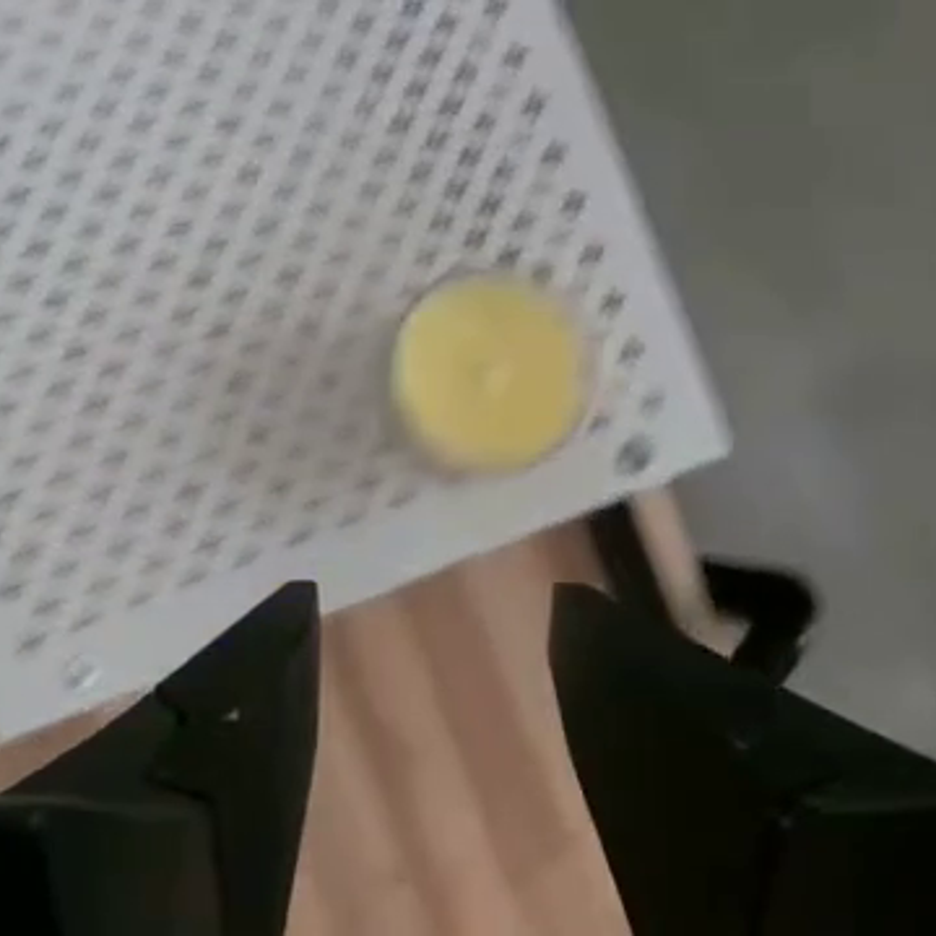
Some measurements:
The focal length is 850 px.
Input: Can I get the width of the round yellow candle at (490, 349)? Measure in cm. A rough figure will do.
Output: It measures about 5 cm.
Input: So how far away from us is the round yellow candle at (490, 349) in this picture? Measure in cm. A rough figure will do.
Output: About 20 cm from the camera.
